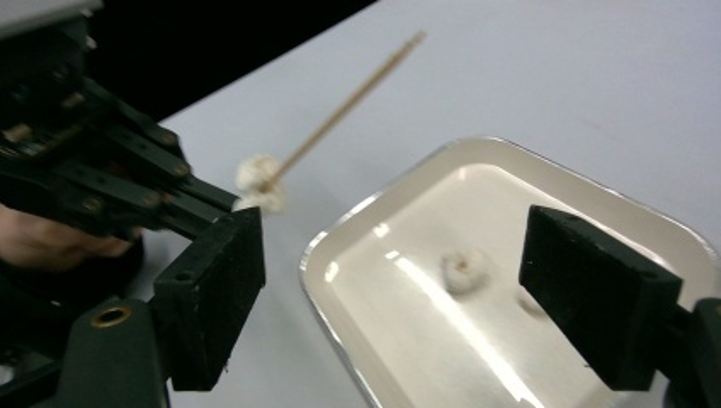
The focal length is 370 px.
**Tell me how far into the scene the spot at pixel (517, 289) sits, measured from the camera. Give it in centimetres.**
18.3 centimetres

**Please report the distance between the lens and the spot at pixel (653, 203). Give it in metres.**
0.194 metres

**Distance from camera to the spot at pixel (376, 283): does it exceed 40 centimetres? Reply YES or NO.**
NO

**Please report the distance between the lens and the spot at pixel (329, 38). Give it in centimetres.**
53.0 centimetres

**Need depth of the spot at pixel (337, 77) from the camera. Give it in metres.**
0.427 metres

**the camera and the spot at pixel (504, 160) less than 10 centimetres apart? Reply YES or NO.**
NO

